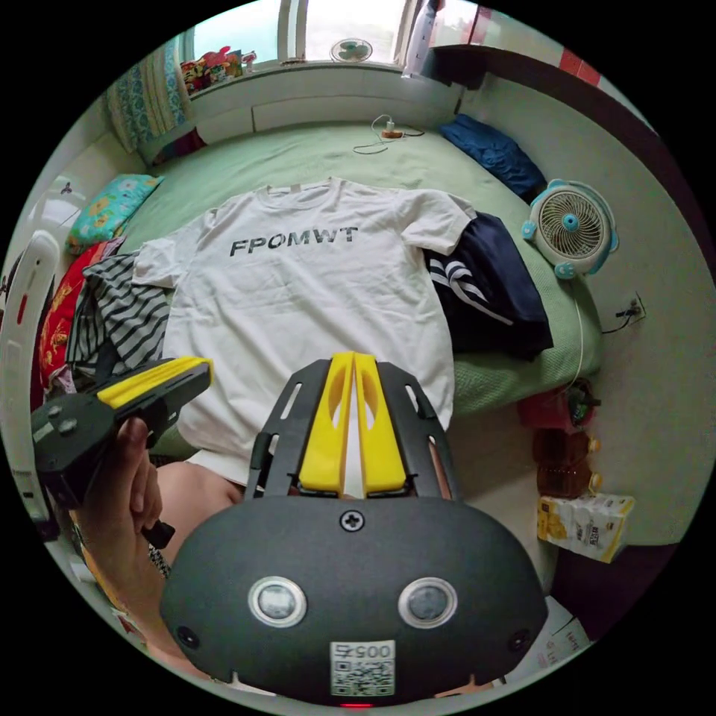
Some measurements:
Query: what depth is the spot at pixel (437, 387) at
Report lengths in centimetres. Don't use digits.
Result: thirty-seven centimetres
Query: For the spot at pixel (198, 403) and the spot at pixel (298, 541), whose distance to the camera is larger?
Result: the spot at pixel (198, 403)
Query: What's the camera depth reading for the spot at pixel (412, 220) in centimetres? Don't use digits.
Result: forty-three centimetres
Query: For the log: distance between the spot at pixel (198, 403) and the spot at pixel (412, 220) in centimetres? Don't use digits.
Result: sixty-three centimetres
Query: Please compute the straight-line distance between the spot at pixel (447, 353) and the spot at pixel (437, 387). Report lengths in centimetres. Don't use digits.
Result: seven centimetres
Query: The spot at pixel (447, 353) is it farther from camera than the spot at pixel (290, 239)?
Result: nope
